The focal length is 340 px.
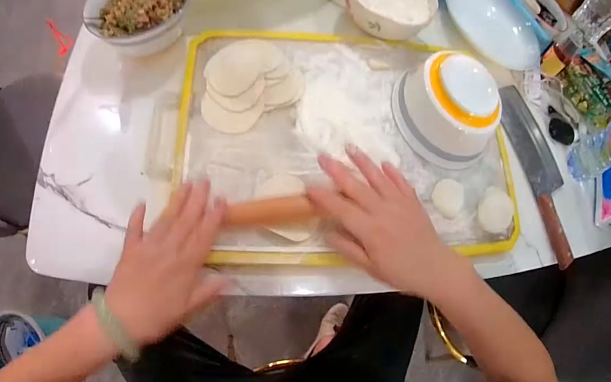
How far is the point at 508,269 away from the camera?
1.319 feet

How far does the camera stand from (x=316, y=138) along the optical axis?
15.20 inches

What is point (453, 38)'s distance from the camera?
47.3cm

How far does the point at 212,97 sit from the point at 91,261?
23.7 cm

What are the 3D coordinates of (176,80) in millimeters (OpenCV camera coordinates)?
(-164, -143, 402)

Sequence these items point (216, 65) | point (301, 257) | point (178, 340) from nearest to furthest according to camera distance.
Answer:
point (301, 257), point (216, 65), point (178, 340)

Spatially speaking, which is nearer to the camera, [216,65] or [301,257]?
[301,257]

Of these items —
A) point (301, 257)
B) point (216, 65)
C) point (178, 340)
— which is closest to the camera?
point (301, 257)

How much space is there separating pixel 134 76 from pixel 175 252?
10.16 inches

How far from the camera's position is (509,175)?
1.369ft

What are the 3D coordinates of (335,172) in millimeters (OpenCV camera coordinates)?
(30, -18, 332)

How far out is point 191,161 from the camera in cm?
35.7

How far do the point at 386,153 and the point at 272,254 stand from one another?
0.571 feet

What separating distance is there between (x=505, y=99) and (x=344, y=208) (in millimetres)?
362

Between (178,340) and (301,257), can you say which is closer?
(301,257)

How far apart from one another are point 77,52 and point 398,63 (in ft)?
1.55

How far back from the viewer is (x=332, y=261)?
355mm

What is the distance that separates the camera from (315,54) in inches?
16.55

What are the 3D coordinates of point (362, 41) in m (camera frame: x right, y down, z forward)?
(0.086, -0.203, 0.441)

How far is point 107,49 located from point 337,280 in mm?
436

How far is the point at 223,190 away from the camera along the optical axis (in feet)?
1.16

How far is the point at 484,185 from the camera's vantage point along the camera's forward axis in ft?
1.32
